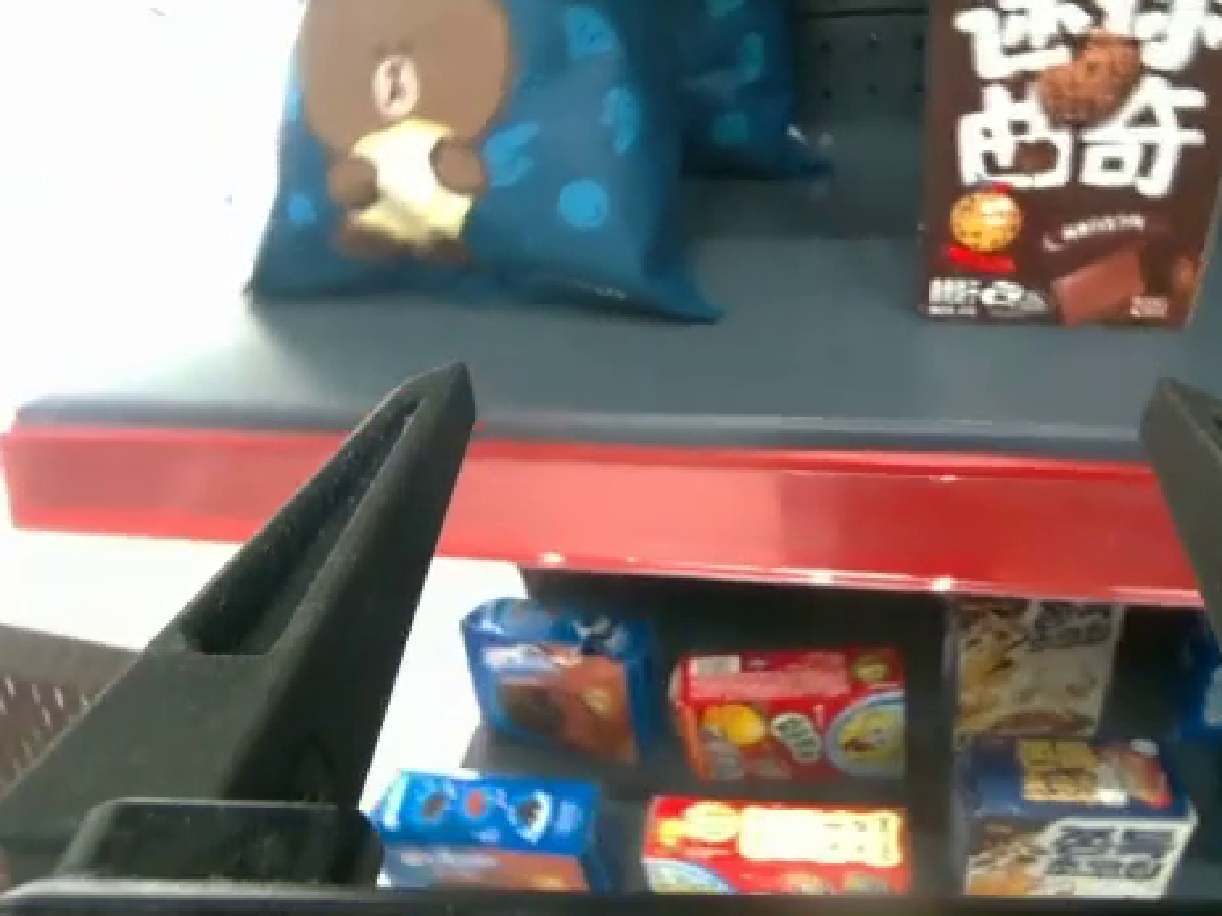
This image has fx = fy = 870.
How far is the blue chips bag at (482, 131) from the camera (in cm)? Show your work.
True span ≈ 14.5 cm
Opposite edges: (285, 120), (677, 143)
Span in pixels = sqrt((677 - 285)^2 + (143 - 120)^2) = 393 px
Distance from the camera = focal length * true span / span in pixels = 870 * 14.5 / 393 = 32.1 cm
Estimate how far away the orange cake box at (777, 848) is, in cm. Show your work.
True span ≈ 15.2 cm
Opposite edges: (646, 843), (907, 854)
Span in pixels = sqrt((907 - 646)^2 + (854 - 843)^2) = 261 px
Distance from the camera = focal length * true span / span in pixels = 870 * 15.2 / 261 = 50.7 cm
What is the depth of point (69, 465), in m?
0.32
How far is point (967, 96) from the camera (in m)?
0.26
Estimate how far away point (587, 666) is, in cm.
61.5
